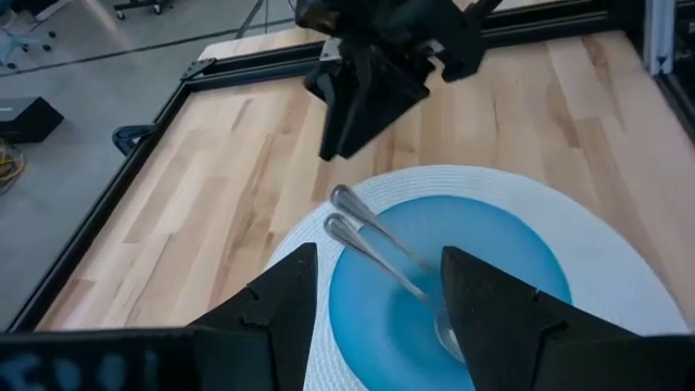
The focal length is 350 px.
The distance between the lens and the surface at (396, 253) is 0.324 meters.
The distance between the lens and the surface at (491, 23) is 0.549 meters.
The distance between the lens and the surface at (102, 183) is 2.126 meters.
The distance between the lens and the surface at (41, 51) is 3.996 meters.
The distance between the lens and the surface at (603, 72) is 0.451 meters.
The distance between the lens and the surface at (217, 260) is 0.418 meters.
